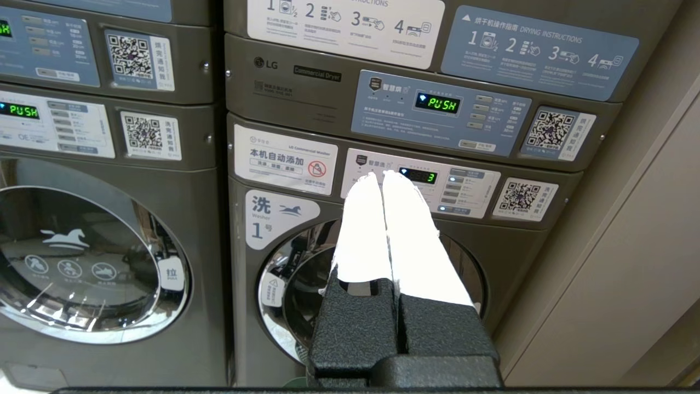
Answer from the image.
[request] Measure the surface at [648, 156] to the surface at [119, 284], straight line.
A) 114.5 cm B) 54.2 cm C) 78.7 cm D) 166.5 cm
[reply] A)
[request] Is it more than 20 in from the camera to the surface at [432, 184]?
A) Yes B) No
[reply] A)
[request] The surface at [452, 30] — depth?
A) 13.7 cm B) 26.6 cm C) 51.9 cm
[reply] C)
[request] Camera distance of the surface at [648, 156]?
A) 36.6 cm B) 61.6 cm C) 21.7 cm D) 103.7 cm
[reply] B)
